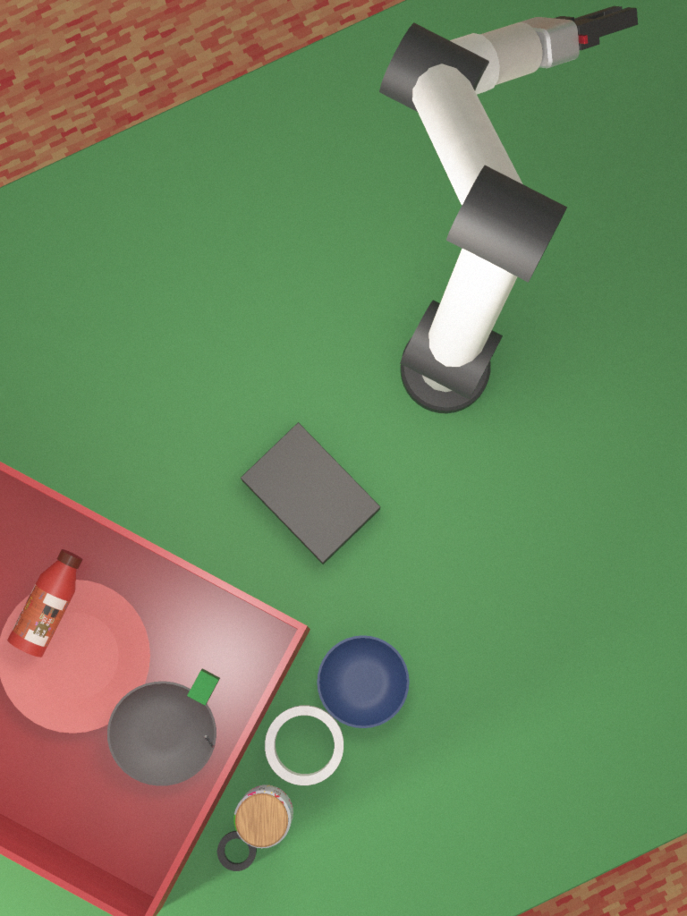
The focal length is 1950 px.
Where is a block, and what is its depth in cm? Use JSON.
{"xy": [203, 686], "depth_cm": 241.9}
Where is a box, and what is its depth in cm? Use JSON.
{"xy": [310, 493], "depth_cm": 247.6}
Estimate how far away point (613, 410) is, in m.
2.538
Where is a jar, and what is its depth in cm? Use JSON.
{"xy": [263, 816], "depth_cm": 235.1}
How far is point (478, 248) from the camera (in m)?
2.001
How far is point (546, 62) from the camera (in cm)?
228.2
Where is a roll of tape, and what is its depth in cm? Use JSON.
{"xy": [290, 774], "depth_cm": 244.2}
